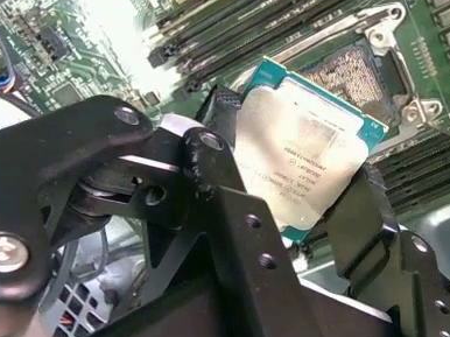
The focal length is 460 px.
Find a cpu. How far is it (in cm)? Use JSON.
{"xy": [303, 159], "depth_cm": 14.8}
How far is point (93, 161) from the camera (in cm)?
9.2
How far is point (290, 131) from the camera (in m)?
0.143
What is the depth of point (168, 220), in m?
0.112
